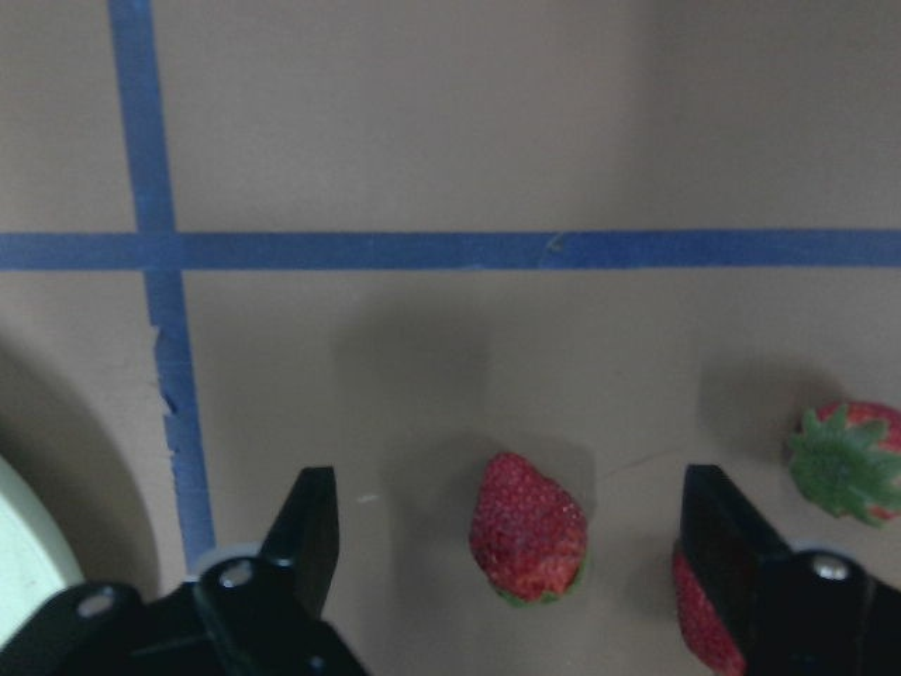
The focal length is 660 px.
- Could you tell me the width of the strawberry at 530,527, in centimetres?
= 3.3
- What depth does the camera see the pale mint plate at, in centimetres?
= 17.8
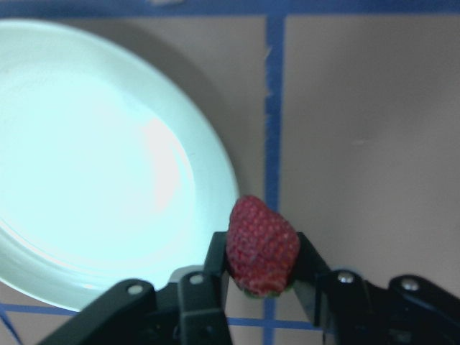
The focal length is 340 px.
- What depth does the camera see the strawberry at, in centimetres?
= 12.2
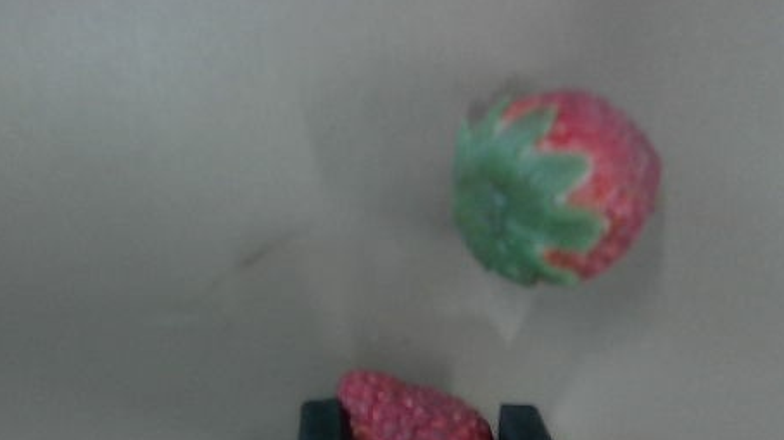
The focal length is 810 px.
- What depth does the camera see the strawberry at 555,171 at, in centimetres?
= 11.7
